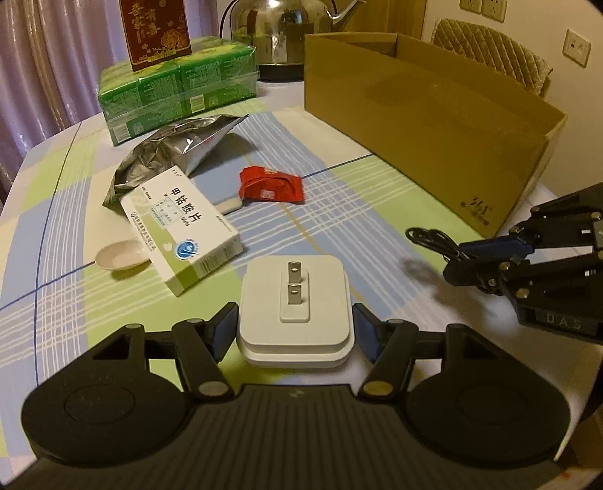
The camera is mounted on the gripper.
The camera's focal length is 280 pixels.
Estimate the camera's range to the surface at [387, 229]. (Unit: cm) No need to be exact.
26 centimeters
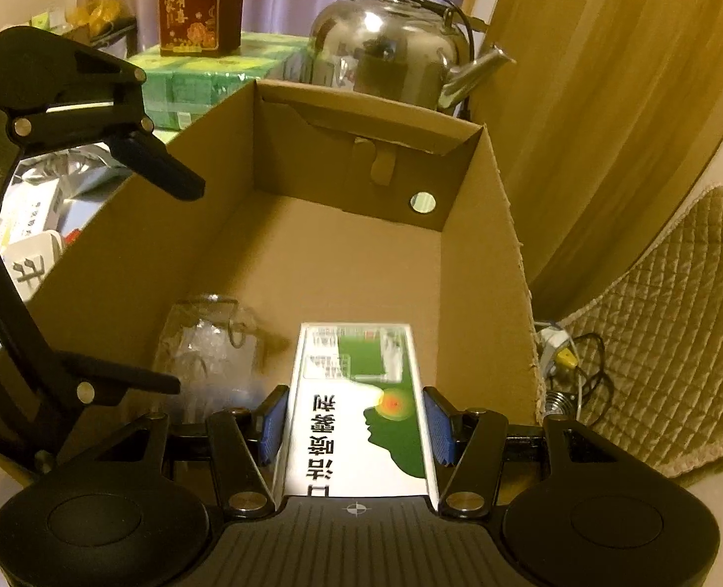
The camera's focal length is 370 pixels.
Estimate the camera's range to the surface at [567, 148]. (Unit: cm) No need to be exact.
55 centimeters
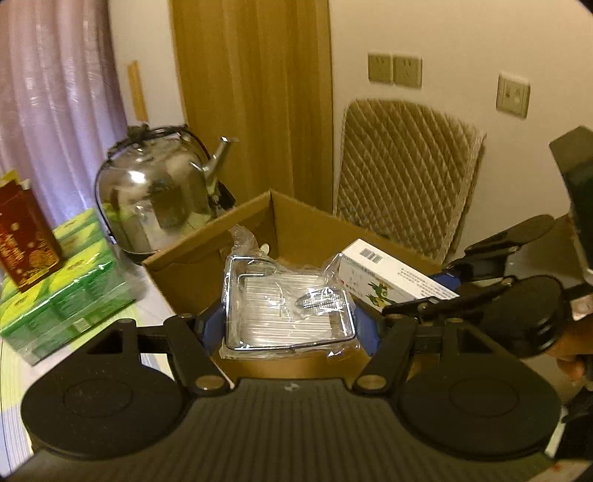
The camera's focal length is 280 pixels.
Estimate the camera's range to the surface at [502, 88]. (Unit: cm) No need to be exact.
45 centimeters
